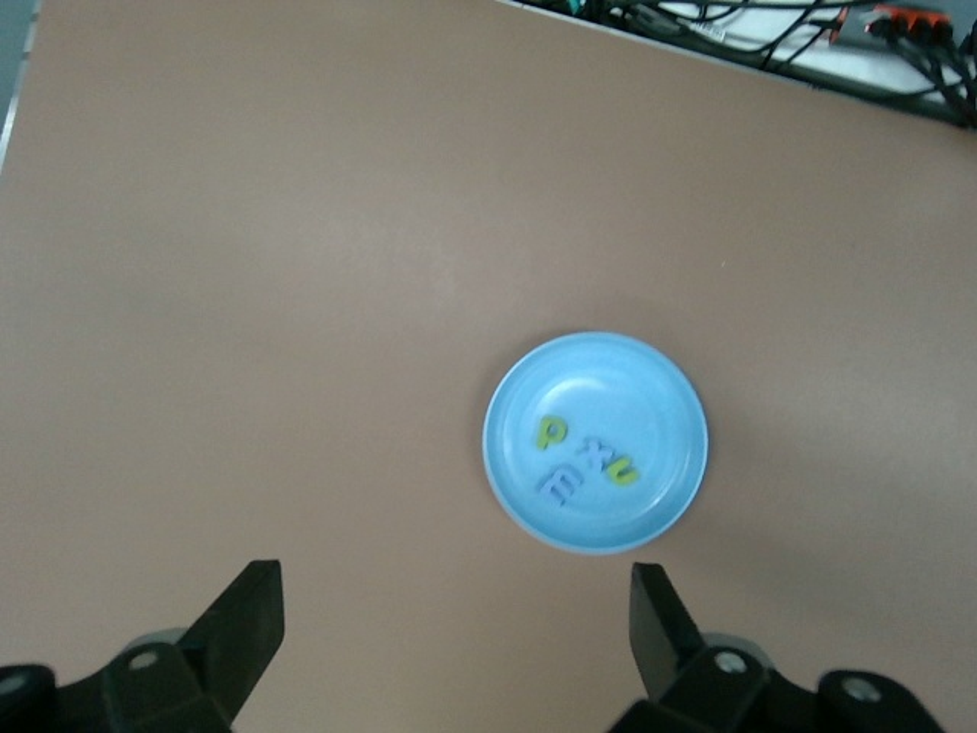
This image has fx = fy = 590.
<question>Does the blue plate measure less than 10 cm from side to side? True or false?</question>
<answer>False.</answer>
